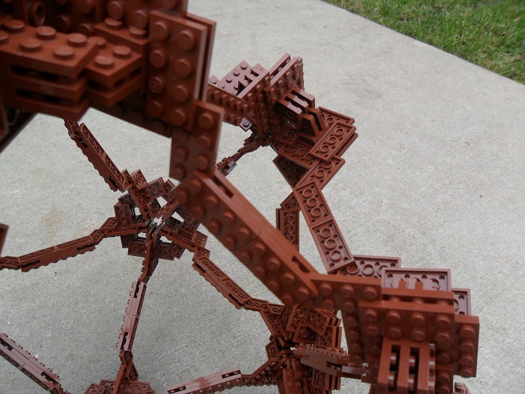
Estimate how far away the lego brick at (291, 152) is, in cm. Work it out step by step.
Opposite edges: (273, 143), (315, 163)
Actual size: about 3.2 cm
Size in the image = sqrt((315 - 273)^2 + (163 - 143)^2) = 47 px
Focal length: about 410 px
Distance from the camera = focal length * actual size / size in the image = 410 * 3.2 / 47 = 27.9 cm
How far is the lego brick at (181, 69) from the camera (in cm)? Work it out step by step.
Opposite edges: (179, 17), (170, 125)
Actual size: about 3.2 cm
Size in the image = sqrt((179 - 170)^2 + (125 - 17)^2) = 108 px
Distance from the camera = focal length * actual size / size in the image = 410 * 3.2 / 108 = 12.1 cm
